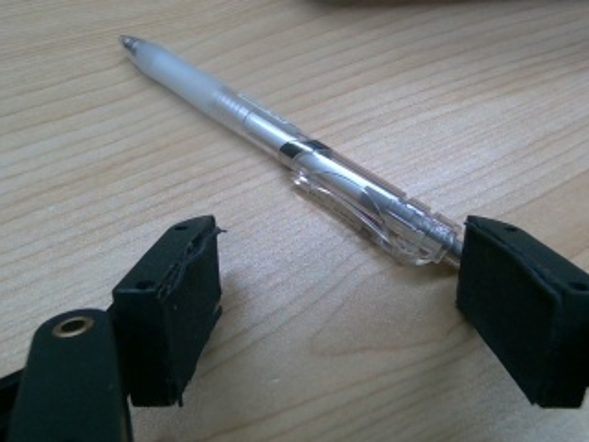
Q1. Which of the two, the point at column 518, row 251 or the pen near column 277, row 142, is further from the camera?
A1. the pen near column 277, row 142

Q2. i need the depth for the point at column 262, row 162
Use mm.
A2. ~130 millimeters

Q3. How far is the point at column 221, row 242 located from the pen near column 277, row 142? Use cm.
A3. ~3.6 centimeters

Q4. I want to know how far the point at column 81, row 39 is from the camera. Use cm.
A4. ~16.2 centimeters

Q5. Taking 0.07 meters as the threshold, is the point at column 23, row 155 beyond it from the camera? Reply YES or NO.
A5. YES

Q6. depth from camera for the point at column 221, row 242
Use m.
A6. ~0.116 meters

